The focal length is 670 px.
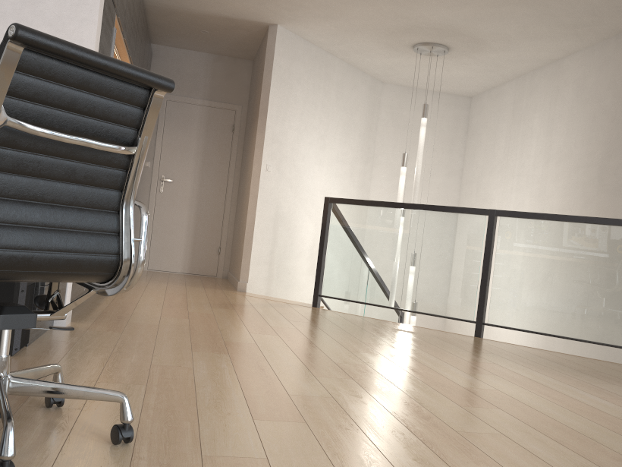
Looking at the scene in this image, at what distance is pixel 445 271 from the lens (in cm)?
541

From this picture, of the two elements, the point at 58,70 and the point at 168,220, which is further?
the point at 168,220

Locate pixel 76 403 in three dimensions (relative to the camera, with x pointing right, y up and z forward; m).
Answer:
(-0.75, -0.55, 2.17)

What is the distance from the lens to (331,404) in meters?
2.54

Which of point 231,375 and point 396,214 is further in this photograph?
point 396,214

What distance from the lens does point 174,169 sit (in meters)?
8.16

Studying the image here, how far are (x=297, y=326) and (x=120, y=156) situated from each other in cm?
298

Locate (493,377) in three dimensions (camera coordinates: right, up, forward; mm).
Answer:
(963, -757, 3527)

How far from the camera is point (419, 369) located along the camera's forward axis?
3.50 metres

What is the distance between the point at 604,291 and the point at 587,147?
1.90 metres

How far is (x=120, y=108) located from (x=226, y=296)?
449 centimetres

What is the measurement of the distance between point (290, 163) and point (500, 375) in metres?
4.06

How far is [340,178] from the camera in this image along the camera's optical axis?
26.3 ft

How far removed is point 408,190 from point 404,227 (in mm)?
3164

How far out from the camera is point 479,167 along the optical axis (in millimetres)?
8383

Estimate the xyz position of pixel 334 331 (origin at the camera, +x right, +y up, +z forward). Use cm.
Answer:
(16, -67, 460)

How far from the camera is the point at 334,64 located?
767 centimetres

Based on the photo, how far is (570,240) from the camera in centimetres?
489

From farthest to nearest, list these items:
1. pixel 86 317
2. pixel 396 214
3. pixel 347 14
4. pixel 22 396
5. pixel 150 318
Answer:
pixel 347 14 > pixel 396 214 > pixel 150 318 > pixel 86 317 > pixel 22 396

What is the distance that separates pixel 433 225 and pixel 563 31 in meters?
2.18

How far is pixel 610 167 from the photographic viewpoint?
19.0 ft

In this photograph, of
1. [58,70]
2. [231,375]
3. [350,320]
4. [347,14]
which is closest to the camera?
[58,70]

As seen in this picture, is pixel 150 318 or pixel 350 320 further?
pixel 350 320
